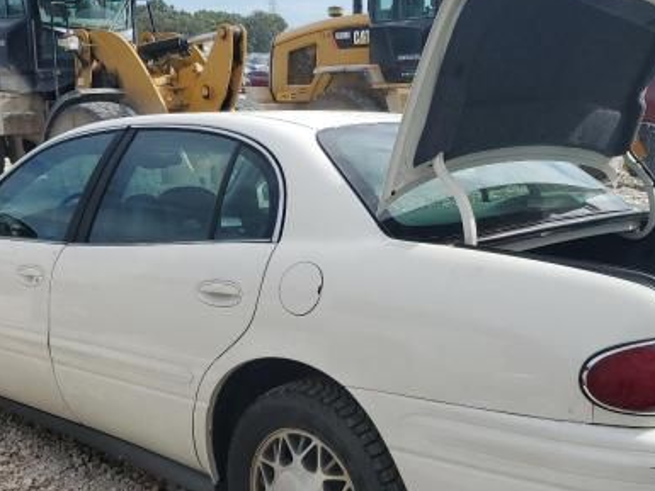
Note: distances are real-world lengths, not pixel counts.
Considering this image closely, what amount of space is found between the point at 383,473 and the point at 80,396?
4.83 feet

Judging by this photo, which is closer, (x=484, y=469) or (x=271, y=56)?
(x=484, y=469)

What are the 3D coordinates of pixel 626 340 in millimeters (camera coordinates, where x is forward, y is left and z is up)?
(2247, -711, -226)

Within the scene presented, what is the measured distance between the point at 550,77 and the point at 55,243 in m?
1.97

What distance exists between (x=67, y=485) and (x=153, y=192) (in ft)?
4.19

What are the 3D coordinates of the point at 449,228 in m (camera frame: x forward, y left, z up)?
(2.89, -0.37, 0.05)

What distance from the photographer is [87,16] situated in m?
11.3

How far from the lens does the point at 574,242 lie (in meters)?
3.47

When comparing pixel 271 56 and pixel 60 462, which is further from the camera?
pixel 271 56

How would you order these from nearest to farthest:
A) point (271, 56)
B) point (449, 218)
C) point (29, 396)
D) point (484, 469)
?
point (484, 469) → point (449, 218) → point (29, 396) → point (271, 56)

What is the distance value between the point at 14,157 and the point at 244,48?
3.50 metres

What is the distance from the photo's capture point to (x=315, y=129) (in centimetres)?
321

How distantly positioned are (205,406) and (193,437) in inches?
5.8

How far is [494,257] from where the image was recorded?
2494 millimetres

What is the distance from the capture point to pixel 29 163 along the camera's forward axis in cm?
418

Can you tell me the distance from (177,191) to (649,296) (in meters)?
1.76

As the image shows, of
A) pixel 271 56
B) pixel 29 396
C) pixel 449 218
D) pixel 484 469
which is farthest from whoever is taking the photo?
pixel 271 56

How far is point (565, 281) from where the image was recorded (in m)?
2.35

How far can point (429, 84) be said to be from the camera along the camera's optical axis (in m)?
2.75

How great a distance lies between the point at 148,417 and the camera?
331 cm

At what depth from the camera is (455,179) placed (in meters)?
2.98

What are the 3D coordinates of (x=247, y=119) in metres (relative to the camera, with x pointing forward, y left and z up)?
(3.36, 0.28, 0.44)

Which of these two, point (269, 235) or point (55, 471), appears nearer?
point (269, 235)
